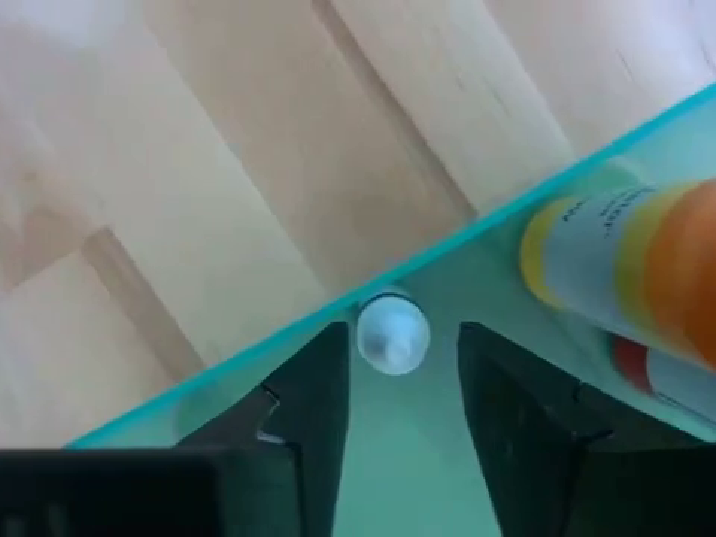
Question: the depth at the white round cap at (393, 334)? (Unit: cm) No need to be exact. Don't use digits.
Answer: Eleven centimetres

